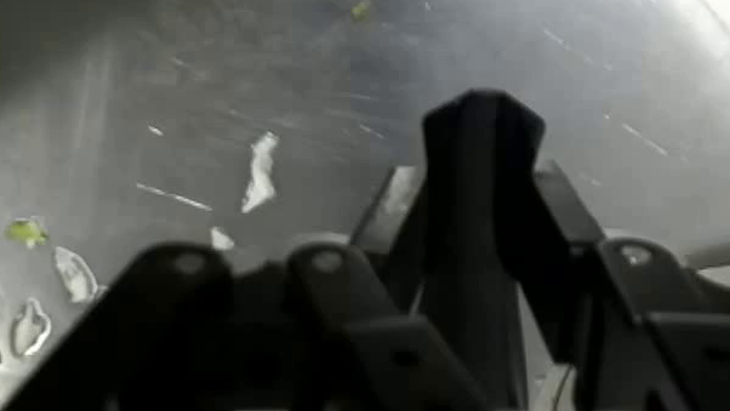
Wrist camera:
Q: which is nearer, the spot at (x=89, y=290) or the spot at (x=238, y=394)
A: The spot at (x=238, y=394)
